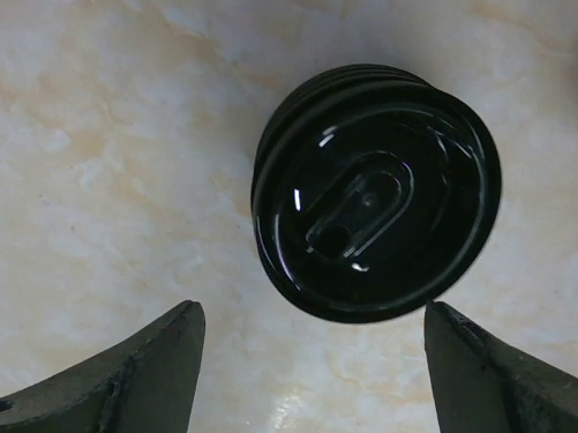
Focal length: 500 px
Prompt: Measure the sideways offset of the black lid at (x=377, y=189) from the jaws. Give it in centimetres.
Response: 2.4 centimetres right

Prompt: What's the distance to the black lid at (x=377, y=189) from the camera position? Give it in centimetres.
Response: 18.5 centimetres

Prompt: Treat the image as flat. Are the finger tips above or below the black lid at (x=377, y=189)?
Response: below

